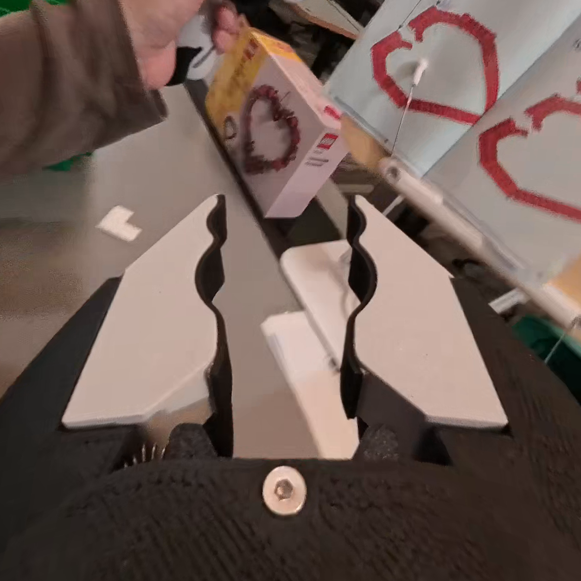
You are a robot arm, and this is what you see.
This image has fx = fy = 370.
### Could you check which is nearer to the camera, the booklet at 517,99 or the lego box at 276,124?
booklet

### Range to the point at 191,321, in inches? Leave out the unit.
3.3

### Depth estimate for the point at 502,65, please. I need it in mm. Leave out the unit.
262

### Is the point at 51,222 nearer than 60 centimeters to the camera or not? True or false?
True

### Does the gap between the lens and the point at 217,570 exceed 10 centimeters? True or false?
False

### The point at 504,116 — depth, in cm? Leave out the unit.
27.5

